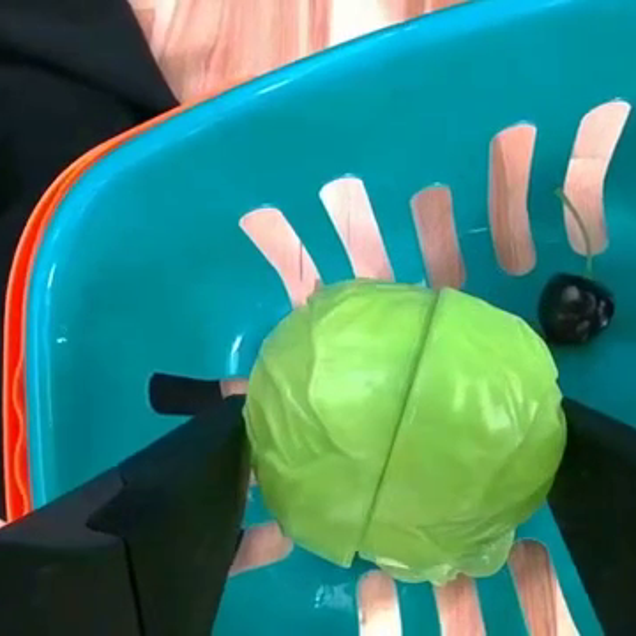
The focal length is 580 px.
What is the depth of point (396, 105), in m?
0.14
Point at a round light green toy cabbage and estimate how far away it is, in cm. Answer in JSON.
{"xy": [401, 412], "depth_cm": 8.1}
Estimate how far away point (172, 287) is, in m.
0.18
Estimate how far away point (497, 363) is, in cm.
8.6
